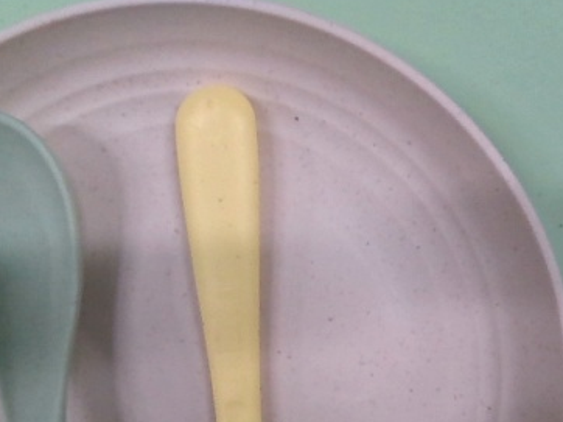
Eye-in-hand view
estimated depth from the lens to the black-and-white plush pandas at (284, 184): Not in frame
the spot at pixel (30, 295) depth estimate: 15.9 cm
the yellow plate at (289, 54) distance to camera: No yellow plate in view
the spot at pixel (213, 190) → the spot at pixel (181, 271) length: 2.6 cm
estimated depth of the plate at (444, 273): 16.7 cm
